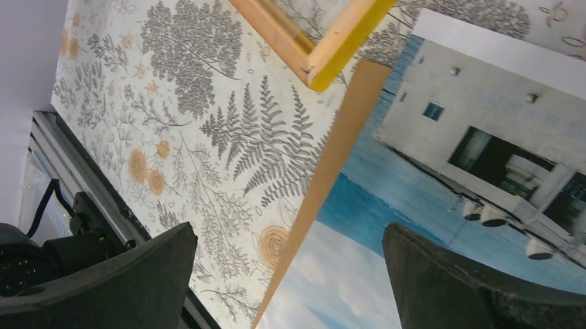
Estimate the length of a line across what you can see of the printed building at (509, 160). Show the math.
Actual span ≈ 9.1 cm
Opposite edges: (488, 226), (546, 50)
Span in the image = √((546 − 488)² + (226 − 50)²) = 185 px
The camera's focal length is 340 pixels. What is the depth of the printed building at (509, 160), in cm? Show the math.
Distance from the camera = focal length × actual span / span in the image = 340 × 9.1 / 185 = 16.7 cm
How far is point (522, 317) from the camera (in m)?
0.059
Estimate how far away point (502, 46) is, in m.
0.168
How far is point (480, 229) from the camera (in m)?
0.182
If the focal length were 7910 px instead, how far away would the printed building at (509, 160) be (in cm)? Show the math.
Distance from the camera = focal length × actual span / span in the image = 7910 × 9.1 / 185 = 389.1 cm
